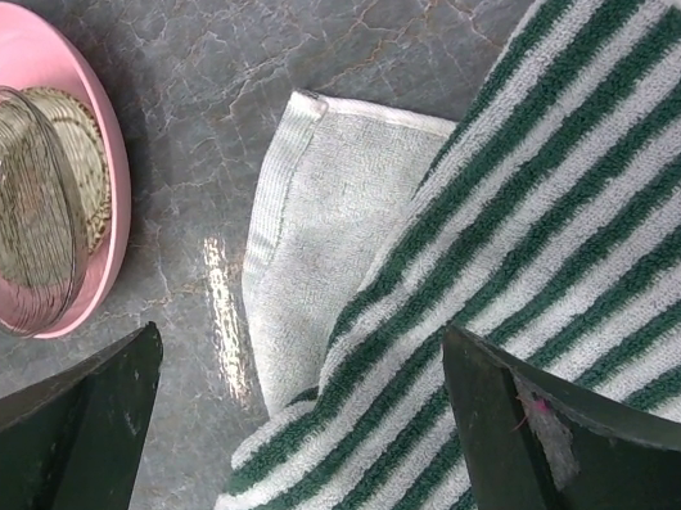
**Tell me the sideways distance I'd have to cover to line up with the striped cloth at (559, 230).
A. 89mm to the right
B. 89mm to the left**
A. 89mm to the right

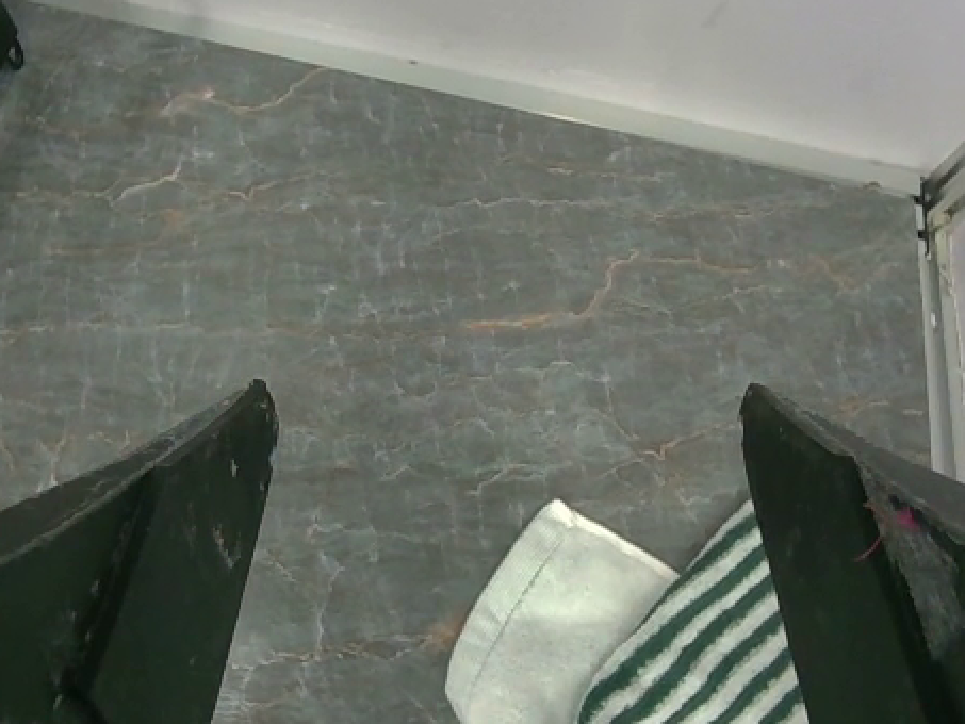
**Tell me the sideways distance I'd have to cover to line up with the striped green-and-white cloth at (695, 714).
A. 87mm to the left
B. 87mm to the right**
B. 87mm to the right

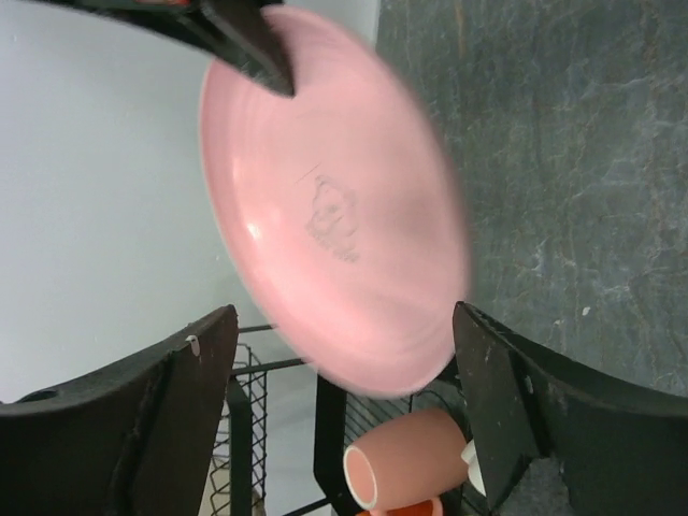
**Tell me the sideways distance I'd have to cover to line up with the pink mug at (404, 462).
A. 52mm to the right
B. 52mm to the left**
A. 52mm to the right

